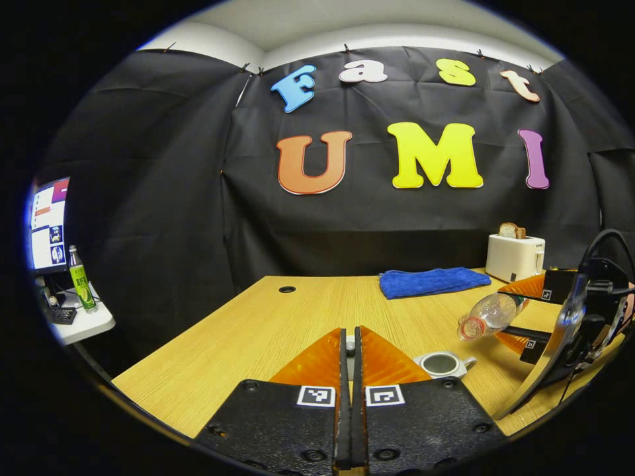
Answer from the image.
Measure how far the surface at (371, 323) and the surface at (251, 194) are from each other. 28.6 inches
dist the surface at (370, 272) to the surface at (261, 326)? 18.5 inches
What's the camera depth reading for the surface at (370, 272)? 29.3 inches
ok so the surface at (432, 194) and the surface at (326, 88), which one is further away from the camera in this shot the surface at (326, 88)
